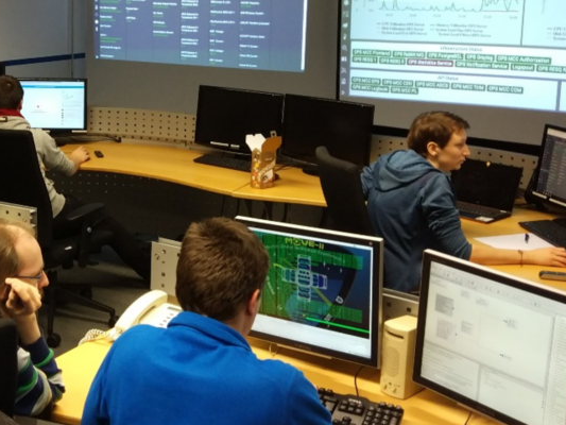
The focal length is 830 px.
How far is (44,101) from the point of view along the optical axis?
192 inches

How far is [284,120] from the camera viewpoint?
457 cm

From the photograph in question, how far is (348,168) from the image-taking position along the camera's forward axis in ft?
10.2

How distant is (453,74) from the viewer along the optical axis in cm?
444

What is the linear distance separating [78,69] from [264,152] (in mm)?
2154

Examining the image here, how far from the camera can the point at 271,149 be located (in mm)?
4211

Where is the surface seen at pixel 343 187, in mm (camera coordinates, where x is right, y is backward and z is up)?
(234, -3192, 96)

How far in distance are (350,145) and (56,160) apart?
1.51m

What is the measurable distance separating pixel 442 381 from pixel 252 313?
2.12 feet

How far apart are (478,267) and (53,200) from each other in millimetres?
2718

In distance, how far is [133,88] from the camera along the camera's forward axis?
17.5 ft

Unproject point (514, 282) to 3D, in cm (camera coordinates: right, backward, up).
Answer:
(50, -179, -15)

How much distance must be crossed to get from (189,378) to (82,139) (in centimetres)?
389

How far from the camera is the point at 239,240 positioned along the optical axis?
1.61 m

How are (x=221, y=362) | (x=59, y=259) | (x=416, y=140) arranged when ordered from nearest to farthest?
1. (x=221, y=362)
2. (x=416, y=140)
3. (x=59, y=259)

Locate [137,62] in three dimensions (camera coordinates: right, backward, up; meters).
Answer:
(-0.93, -5.28, 0.96)

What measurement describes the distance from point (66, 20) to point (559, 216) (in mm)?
3480

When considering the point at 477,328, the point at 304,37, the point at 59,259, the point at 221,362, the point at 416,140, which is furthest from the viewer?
the point at 304,37

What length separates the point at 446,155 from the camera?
3.25 metres

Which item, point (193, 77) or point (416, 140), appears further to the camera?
point (193, 77)

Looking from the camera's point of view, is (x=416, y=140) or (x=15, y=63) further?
(x=15, y=63)

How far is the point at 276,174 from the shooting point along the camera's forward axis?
4348 mm

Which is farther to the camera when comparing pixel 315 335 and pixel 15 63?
pixel 15 63
